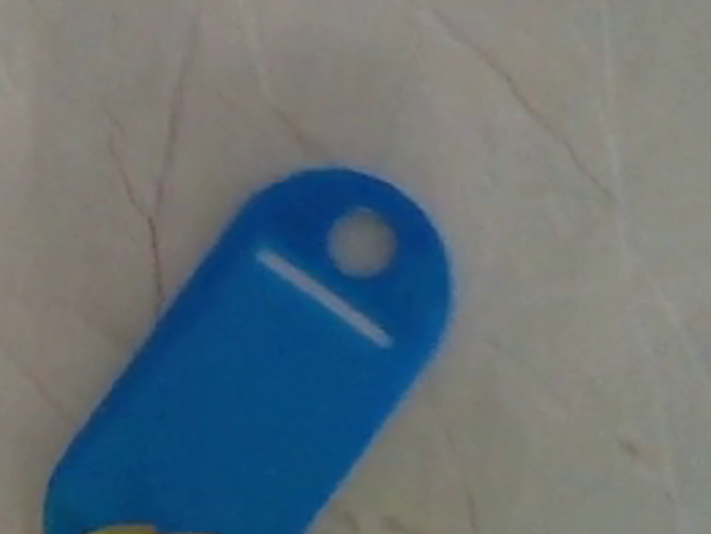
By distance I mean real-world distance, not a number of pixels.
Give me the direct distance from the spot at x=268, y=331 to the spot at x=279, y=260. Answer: 6mm
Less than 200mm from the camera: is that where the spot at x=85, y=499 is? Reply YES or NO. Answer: YES
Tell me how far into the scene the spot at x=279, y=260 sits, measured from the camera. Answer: 97mm
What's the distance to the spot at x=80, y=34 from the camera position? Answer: 97mm
